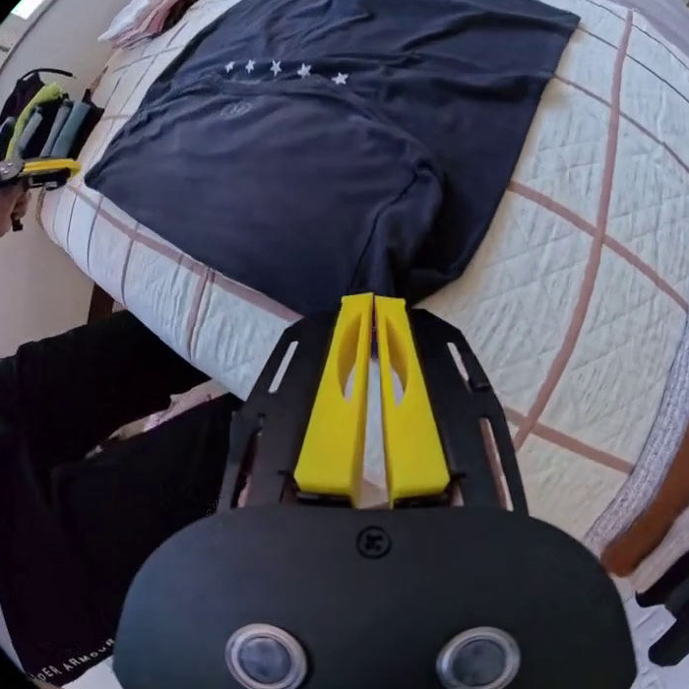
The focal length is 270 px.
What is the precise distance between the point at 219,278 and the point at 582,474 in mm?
384

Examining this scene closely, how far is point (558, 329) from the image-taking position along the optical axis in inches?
6.68

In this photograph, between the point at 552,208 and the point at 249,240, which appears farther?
the point at 249,240

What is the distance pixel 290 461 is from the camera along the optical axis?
66 mm

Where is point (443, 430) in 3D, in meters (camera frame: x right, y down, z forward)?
(0.026, 0.023, 0.068)

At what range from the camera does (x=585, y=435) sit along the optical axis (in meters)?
0.165

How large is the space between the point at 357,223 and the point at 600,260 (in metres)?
0.207

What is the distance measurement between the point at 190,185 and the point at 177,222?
0.144 ft

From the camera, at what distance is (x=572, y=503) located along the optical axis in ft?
0.551

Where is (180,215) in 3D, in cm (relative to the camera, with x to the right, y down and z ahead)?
(-18.6, -13.9, 25.8)

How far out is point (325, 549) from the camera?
0.045m

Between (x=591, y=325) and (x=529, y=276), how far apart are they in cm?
6.8

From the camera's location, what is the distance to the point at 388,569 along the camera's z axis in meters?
0.041

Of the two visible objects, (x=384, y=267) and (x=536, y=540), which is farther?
(x=384, y=267)

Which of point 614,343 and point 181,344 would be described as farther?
point 181,344

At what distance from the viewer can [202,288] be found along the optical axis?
0.260m

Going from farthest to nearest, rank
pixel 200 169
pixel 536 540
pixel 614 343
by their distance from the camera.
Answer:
1. pixel 200 169
2. pixel 614 343
3. pixel 536 540

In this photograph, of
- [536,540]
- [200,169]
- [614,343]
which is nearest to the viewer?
[536,540]

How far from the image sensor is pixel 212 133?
241mm

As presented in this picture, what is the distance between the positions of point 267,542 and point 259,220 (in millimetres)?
243

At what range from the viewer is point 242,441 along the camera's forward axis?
0.237ft

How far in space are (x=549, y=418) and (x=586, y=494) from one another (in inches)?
3.77

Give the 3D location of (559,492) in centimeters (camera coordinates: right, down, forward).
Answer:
(18.4, 13.5, 17.2)
